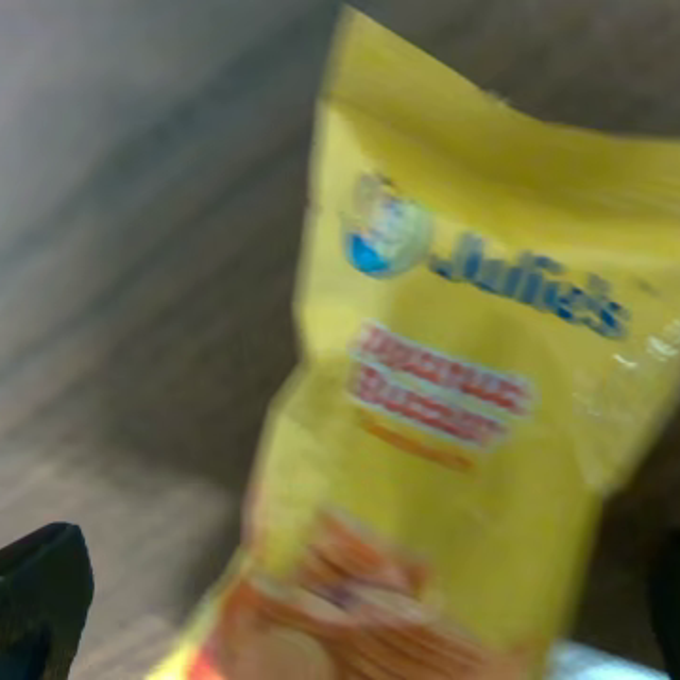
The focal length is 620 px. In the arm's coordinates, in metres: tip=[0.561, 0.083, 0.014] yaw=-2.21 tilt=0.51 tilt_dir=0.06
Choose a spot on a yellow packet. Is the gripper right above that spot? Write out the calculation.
Yellow packet: at (539, 255)
Going straight down, the gripper lands at: (358, 558)
Error right in the image ~ 0.026 m
Error up in the image ~ 0.045 m
Image right, in the arm's axes = (cos(yaw), sin(yaw)) = (cos(-2.21), sin(-2.21)) = (-0.597, -0.803)
Image up, in the arm's axes = (-sin(yaw), cos(yaw)) = (0.803, -0.597)
Move = error right * image right + error up * image up = 0.026 * (-0.597, -0.803) + 0.045 * (0.803, -0.597) = (0.021, -0.048) m
Target = tip + move = (0.561, 0.083) + (0.021, -0.048) = (0.582, 0.035) m
Distance to move = sqrt(0.021**2 + (-0.048)**2) = 0.052 m
Lined up (within 0.02 m)? 0.052 >= 0.02, so no
